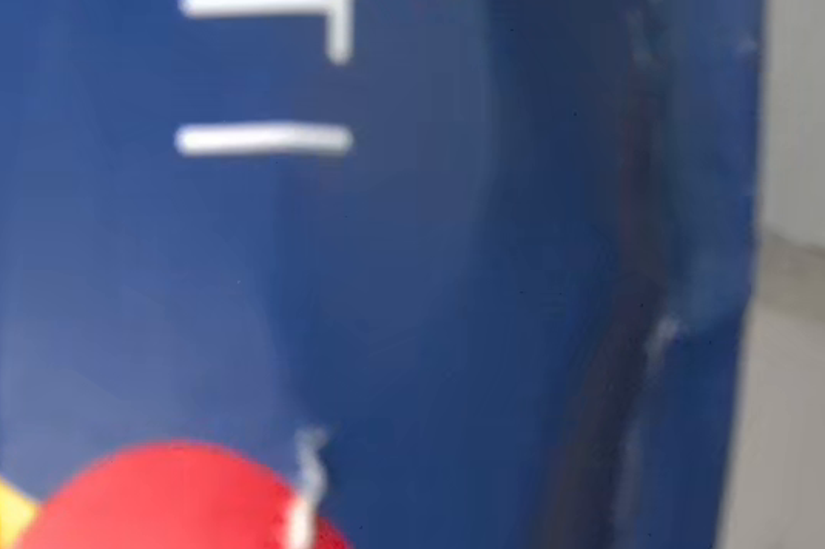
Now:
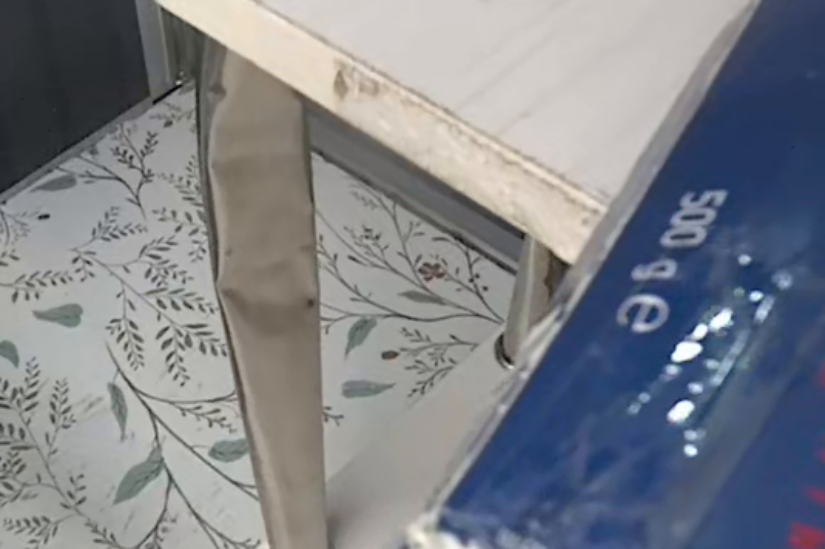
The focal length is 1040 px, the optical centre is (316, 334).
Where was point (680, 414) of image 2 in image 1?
moved
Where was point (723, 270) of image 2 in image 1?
moved
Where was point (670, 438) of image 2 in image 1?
moved
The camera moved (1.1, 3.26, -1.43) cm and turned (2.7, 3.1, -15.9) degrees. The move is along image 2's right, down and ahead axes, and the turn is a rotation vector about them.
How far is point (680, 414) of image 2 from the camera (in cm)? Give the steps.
Match in image 1: it moved, so can't triangulate
Depth by eye ≈ 10.3 cm
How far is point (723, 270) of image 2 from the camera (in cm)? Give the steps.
Match in image 1: it moved, so can't triangulate
Depth by eye ≈ 11.3 cm
